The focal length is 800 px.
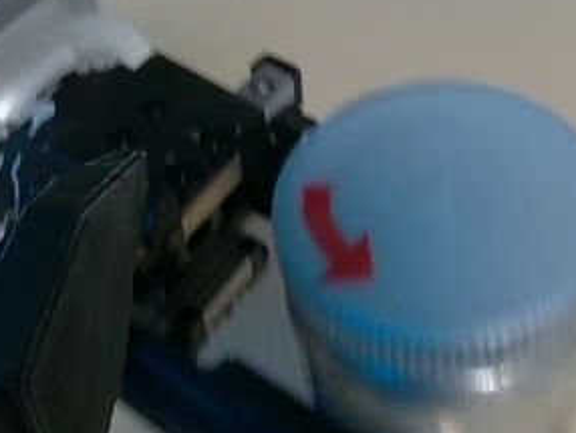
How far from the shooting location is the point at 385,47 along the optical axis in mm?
414

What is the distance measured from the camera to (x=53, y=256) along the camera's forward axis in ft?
0.310

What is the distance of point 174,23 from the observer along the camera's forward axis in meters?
0.435

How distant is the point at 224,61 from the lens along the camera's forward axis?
1.343ft

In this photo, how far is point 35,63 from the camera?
0.172 metres

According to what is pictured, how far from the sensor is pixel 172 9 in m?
0.445

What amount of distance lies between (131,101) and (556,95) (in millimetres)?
270

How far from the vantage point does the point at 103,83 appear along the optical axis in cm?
17.3

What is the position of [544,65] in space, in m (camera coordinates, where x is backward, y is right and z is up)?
(-0.397, 0.131, 0.077)

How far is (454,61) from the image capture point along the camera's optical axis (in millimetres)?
404

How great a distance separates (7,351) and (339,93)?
31.8 cm

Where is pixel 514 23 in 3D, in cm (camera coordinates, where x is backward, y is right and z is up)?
(-42.4, 12.4, 10.6)

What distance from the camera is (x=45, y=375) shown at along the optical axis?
8.6cm

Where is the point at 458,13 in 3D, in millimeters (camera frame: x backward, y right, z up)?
(-432, 95, 113)

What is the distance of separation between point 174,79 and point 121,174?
6.5 centimetres
